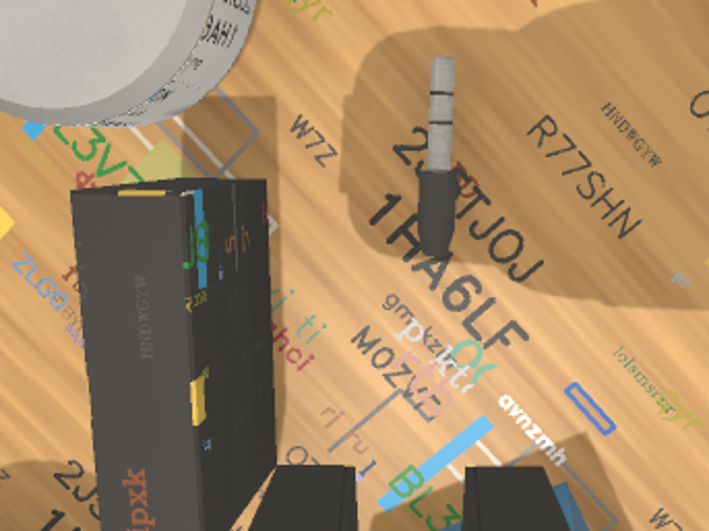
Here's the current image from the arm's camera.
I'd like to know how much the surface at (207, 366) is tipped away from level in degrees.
90

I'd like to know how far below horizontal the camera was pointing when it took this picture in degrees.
74

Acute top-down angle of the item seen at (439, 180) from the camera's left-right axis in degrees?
89

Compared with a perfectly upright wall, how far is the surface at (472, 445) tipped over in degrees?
90

